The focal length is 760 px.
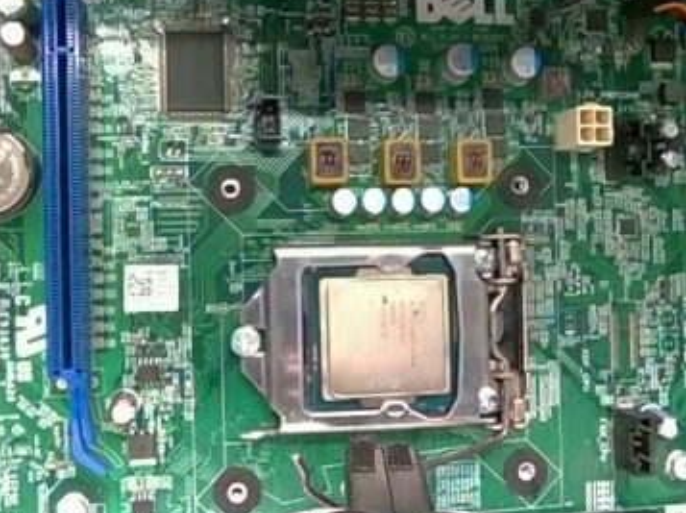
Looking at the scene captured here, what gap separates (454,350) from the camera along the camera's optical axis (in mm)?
194

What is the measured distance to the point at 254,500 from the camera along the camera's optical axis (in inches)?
7.49

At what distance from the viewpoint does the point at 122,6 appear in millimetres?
185

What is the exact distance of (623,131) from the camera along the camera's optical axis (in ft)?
0.67

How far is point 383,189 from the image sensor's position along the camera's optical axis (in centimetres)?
19.3

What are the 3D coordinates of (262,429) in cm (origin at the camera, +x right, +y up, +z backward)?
(-2.0, -4.3, -19.0)

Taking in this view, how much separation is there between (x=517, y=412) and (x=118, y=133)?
0.400 feet

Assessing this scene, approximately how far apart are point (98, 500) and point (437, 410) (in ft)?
0.28

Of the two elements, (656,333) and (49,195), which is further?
(656,333)

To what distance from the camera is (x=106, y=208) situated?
185mm

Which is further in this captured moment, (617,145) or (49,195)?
(617,145)

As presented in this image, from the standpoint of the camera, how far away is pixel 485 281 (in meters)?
0.20

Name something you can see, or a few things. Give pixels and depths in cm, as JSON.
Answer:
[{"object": "green motherboard", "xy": [214, 104], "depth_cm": 18.6}, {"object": "cpu", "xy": [385, 335], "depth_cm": 18.9}]

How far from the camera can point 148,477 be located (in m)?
0.19

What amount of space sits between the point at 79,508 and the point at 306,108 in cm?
11.2

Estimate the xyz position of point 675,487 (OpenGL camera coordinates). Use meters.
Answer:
(0.090, -0.062, -0.207)

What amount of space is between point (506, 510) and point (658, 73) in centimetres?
12.4
